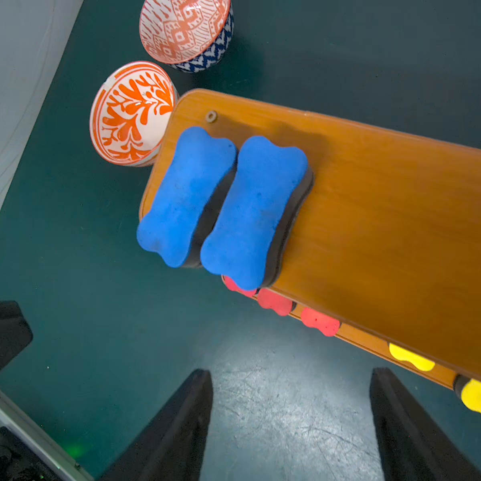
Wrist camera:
**Question:** If the end effector should aim straight at the blue eraser near [178, 223], what in-plane move is needed?
**Answer:** 0.059m left / 0.031m up

**Question:** How far is the patterned bowl near [135, 101] in front of your fingers, counting only the direction they point?
**Answer:** 0.307m

**Question:** The red eraser near [266, 303] is to the right of the end effector, true? Yes or no?
**Answer:** no

